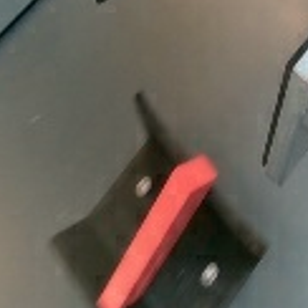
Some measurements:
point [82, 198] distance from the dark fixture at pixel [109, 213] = 30 mm
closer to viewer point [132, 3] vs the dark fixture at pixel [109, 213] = The dark fixture at pixel [109, 213]
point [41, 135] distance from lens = 366 mm
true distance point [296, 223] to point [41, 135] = 231 mm
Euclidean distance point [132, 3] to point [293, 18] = 156 mm
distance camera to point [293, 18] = 359 mm
